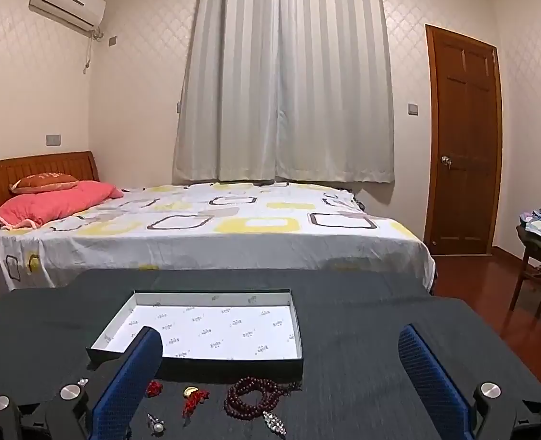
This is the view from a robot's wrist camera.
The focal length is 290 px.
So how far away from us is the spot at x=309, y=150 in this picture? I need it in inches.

approximately 82 inches

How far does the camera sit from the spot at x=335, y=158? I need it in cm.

approximately 208 centimeters

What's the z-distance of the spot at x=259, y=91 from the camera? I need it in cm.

approximately 203 centimeters

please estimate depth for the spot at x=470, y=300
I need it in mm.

approximately 1495 millimeters

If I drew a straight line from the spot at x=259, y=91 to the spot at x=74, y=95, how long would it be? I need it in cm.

approximately 158 centimeters

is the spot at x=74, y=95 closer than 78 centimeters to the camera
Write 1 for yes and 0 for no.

0

